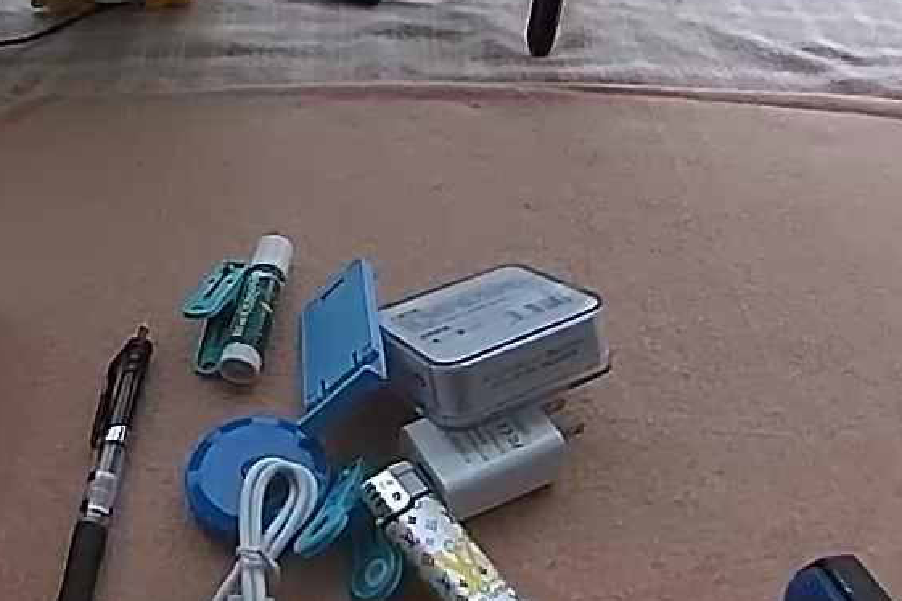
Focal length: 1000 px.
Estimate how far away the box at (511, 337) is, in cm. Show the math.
Real size ≈ 7.7 cm
Endpoints: (388, 378), (600, 308)
Size in the image = √((600 − 388)² + (378 − 308)²) = 223 px
Distance from the camera = focal length × real size ÷ size in the image = 1000 × 7.7 ÷ 223 = 34.5 cm
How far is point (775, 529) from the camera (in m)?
0.323
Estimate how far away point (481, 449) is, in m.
0.326
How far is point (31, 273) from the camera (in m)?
0.423
